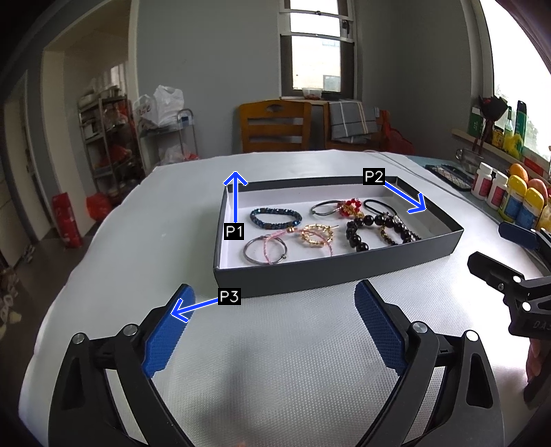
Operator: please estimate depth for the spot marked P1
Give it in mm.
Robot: Somewhere near 445mm.
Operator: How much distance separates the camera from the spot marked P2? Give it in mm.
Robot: It's 265mm away.
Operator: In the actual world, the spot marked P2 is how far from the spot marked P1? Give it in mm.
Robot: Estimated: 371mm.
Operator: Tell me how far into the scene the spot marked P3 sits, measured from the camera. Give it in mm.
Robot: About 80mm.
